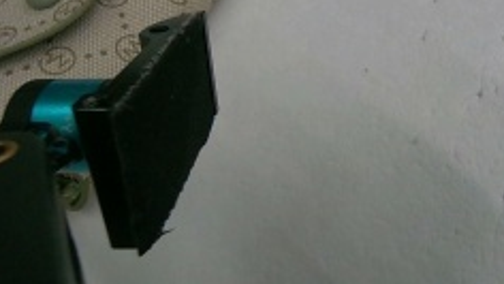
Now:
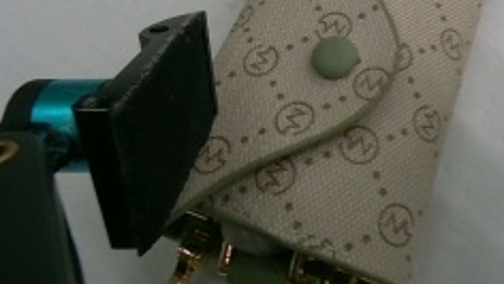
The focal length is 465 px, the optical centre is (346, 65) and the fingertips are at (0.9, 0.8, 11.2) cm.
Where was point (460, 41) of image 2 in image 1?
out of view
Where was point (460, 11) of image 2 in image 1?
out of view
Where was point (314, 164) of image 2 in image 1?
[13, 74]
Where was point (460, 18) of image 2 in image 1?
out of view
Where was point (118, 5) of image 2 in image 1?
out of view
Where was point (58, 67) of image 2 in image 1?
out of view
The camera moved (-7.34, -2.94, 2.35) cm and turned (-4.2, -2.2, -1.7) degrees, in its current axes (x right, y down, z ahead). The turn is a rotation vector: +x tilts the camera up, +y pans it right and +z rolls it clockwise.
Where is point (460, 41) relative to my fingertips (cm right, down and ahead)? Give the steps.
Match in image 1: out of view, so can't triangulate
Depth ~ 12.2 cm
Right of the camera = (x - centre x) * depth / focal length = (460 - 346) * 12.2 / 465 = 3.0 cm
Down from the camera = (y - centre y) * depth / focal length = (41 - 65) * 12.2 / 465 = -0.6 cm
Offset = (right, down, depth) - fingertips = (3.0, -0.6, 12.2) - (0.9, 0.8, 11.2) = (2.1, -1.4, 1.0) cm
Would the fingertips close on that exact spot? maybe
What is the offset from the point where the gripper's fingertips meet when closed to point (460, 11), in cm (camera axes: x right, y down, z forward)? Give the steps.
Match in image 1: out of view, so can't triangulate
Depth ~ 12.4 cm
Right of the camera = (x - centre x) * depth / focal length = (460 - 346) * 12.4 / 465 = 3.0 cm
Down from the camera = (y - centre y) * depth / focal length = (11 - 65) * 12.4 / 465 = -1.4 cm
Offset = (right, down, depth) - fingertips = (3.0, -1.4, 12.4) - (0.9, 0.8, 11.2) = (2.1, -2.2, 1.2) cm
Would the fingertips close on that exact spot? no
